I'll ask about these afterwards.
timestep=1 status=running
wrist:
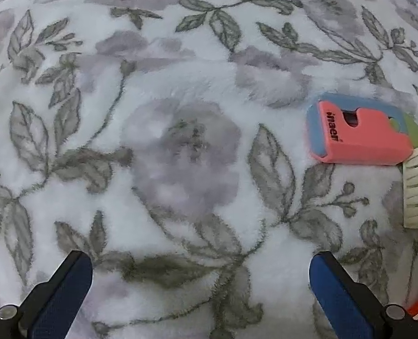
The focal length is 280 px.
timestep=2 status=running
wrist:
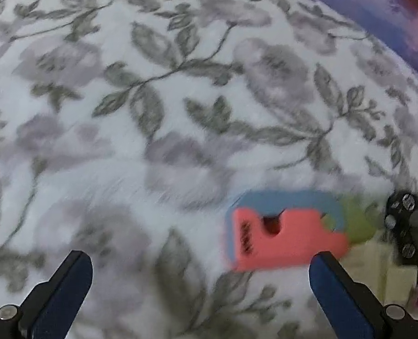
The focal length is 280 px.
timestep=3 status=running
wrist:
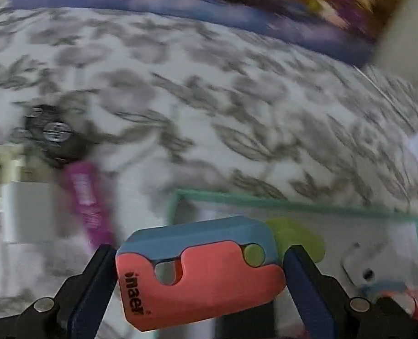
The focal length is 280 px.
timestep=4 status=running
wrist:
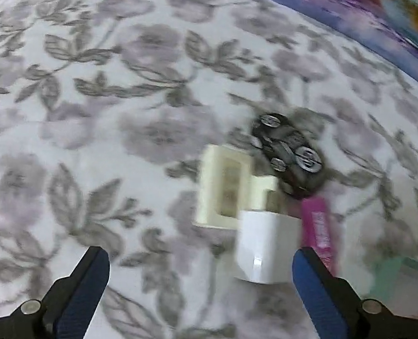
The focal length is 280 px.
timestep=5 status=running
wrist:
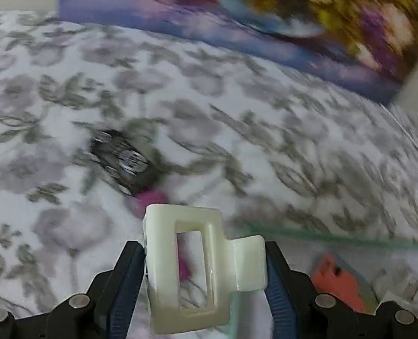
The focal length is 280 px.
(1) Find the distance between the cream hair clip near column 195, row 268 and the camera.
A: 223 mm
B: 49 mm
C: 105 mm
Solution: A
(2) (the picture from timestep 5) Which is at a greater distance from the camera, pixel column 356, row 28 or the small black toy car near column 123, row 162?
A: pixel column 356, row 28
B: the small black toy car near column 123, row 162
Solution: A
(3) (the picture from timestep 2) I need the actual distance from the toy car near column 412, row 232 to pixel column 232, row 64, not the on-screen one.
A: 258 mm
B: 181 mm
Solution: B
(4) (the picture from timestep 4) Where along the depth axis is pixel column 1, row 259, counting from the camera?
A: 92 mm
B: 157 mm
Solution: B
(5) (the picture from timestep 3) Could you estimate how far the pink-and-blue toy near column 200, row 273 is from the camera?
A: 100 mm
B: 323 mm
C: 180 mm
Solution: A
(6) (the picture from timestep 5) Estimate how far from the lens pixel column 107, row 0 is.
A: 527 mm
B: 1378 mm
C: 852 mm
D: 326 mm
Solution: D
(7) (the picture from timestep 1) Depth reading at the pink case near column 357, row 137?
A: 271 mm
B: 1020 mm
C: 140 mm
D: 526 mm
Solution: C
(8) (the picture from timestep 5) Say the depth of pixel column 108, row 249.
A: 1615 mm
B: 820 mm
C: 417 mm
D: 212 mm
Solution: D
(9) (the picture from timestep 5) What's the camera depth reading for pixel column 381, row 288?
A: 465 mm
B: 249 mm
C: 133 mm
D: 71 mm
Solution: B
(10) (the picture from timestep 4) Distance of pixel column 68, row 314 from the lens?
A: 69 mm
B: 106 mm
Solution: A
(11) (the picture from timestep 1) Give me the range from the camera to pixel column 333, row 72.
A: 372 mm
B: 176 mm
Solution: B
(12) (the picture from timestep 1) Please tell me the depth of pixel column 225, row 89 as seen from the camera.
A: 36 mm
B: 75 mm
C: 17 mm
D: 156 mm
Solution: D
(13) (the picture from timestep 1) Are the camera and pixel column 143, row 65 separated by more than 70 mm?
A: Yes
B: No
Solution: A
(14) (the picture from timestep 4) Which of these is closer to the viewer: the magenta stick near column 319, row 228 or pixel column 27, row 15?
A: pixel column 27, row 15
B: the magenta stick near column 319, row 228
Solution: B
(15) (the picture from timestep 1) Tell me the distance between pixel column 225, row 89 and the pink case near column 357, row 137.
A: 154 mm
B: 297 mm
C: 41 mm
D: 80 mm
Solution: D
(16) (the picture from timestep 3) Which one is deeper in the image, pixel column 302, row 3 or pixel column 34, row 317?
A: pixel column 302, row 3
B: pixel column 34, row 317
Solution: A
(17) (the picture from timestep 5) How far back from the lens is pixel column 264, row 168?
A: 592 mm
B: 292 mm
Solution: B
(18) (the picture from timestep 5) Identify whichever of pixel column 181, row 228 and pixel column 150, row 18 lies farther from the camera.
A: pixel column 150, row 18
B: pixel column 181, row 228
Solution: A
